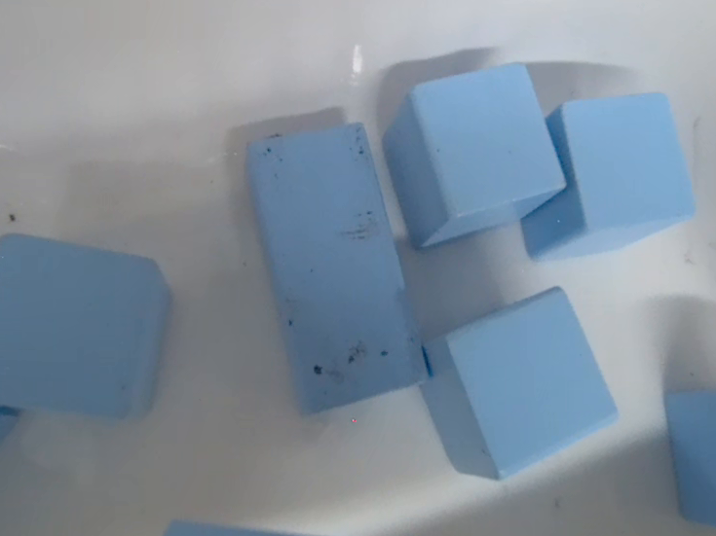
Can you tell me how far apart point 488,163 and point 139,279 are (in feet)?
0.25

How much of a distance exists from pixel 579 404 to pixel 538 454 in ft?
0.04

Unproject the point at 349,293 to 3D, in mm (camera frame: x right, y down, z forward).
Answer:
(-2, 5, 149)

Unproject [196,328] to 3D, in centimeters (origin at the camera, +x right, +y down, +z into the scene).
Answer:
(-3.8, 1.3, 15.6)

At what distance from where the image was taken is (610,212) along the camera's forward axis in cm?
15.0

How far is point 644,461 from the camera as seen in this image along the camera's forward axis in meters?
0.17

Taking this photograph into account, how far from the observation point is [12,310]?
0.12 m

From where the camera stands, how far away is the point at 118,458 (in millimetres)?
148

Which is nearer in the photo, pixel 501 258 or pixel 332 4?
pixel 332 4

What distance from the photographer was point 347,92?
0.16 metres

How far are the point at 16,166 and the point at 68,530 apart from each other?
76 millimetres

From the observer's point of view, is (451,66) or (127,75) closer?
(127,75)

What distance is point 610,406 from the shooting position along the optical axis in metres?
0.14

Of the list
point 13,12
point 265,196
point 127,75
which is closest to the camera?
point 13,12

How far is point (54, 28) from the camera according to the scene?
11.2 centimetres

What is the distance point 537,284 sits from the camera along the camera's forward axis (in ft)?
0.57

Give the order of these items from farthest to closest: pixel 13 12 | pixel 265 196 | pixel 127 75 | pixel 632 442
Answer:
1. pixel 632 442
2. pixel 265 196
3. pixel 127 75
4. pixel 13 12

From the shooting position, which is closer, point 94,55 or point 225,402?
point 94,55

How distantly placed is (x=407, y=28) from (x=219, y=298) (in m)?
0.07

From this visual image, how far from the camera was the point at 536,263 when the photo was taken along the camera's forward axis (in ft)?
0.58

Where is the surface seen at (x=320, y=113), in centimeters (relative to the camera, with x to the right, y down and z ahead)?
(-0.9, -3.6, 16.4)

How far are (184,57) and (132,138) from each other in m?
0.03

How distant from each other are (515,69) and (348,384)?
0.254 ft
